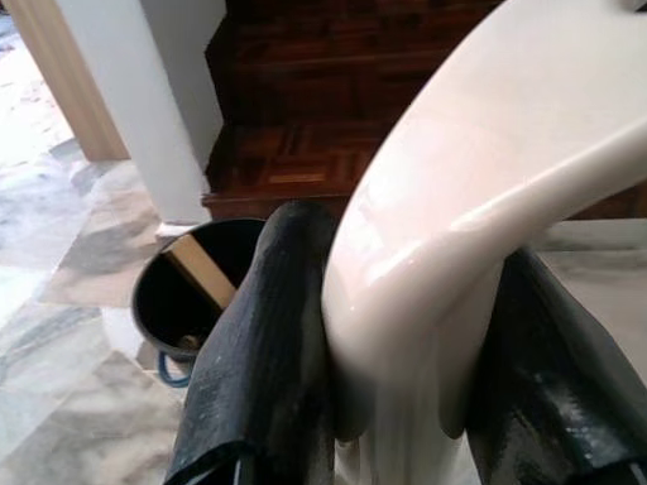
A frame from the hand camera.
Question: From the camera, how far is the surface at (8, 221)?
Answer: It's 56.1 inches away.

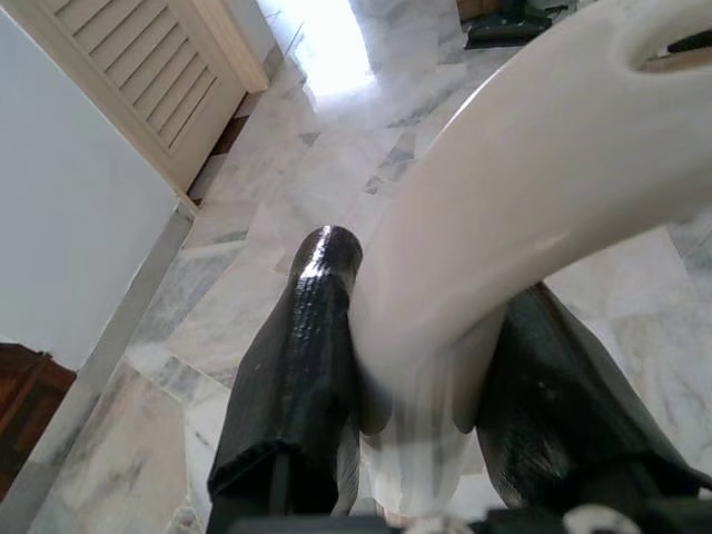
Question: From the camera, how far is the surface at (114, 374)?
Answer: It's 45.6 inches away.

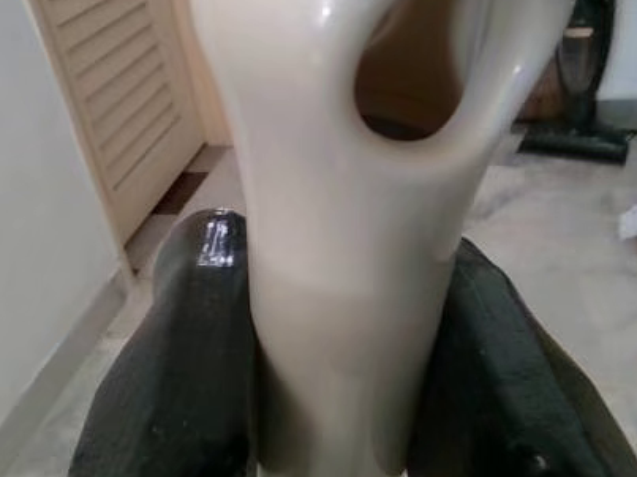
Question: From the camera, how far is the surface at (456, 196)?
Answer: It's 2.3 inches away.

